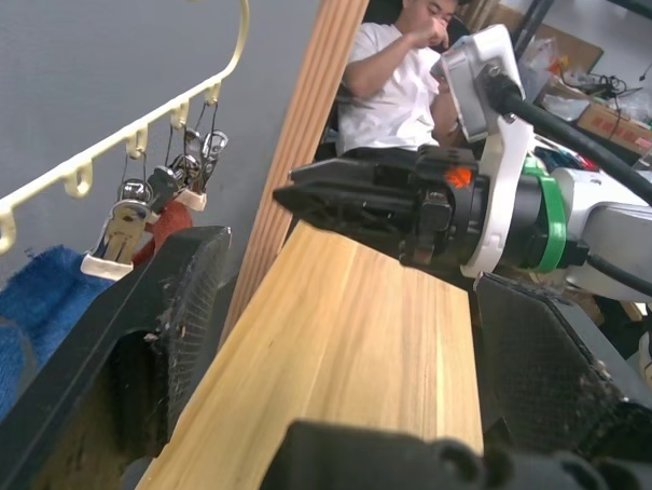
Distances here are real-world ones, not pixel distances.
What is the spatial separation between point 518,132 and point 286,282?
0.383m

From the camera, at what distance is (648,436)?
2.25 inches

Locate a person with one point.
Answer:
(399, 71)

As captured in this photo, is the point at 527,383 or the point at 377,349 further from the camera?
the point at 377,349

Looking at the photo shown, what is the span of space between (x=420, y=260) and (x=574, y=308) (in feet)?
0.392

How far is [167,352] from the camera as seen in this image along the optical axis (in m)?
0.062

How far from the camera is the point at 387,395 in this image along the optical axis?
15.88 inches

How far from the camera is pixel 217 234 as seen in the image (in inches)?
3.56

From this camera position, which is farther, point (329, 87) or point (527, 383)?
point (329, 87)

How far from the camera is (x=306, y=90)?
1.439ft

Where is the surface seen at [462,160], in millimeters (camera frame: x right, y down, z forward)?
(62, -38, 189)

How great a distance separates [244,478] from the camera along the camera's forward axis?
309 millimetres

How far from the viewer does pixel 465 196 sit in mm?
183

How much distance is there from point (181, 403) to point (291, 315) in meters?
0.402

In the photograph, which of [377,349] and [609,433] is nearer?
[609,433]

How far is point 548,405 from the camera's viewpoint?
0.072m

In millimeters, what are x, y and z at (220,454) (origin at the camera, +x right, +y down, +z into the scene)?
(-82, 164, 327)

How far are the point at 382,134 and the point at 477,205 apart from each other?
107.8 cm
